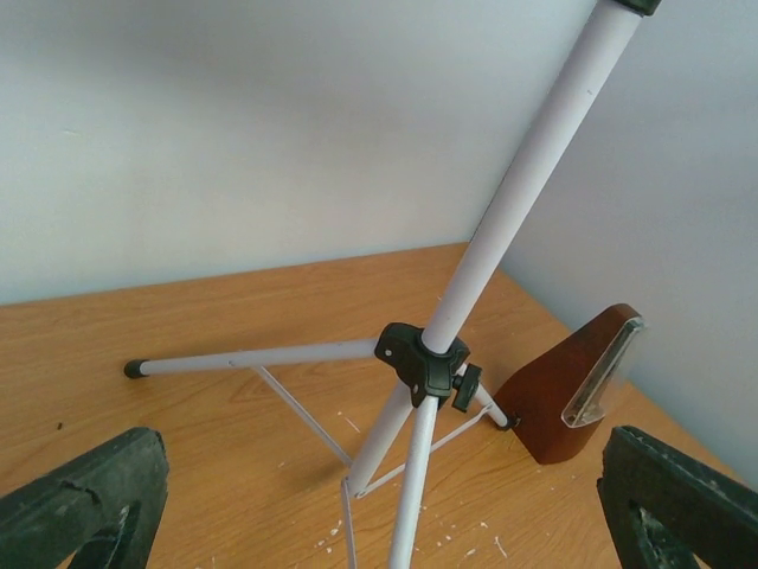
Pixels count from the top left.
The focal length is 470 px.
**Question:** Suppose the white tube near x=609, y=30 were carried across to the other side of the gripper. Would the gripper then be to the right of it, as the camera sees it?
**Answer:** yes

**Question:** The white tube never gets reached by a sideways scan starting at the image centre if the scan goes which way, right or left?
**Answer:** left

